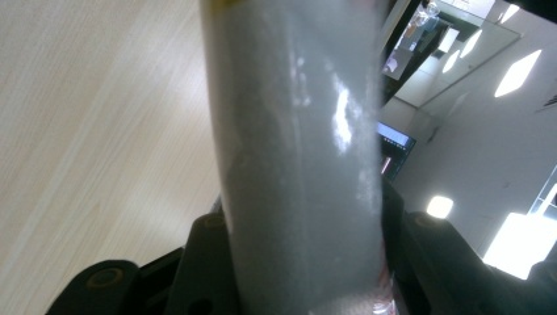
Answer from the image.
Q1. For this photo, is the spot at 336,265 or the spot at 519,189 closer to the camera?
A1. The closer one is the spot at 336,265.

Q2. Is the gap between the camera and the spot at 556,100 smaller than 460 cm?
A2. yes

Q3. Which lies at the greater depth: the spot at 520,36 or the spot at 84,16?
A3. the spot at 520,36

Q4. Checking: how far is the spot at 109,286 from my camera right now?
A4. Maybe 6 cm.

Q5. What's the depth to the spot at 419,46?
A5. About 341 cm from the camera.

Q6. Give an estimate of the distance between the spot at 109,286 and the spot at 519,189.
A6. Looks like 403 cm.

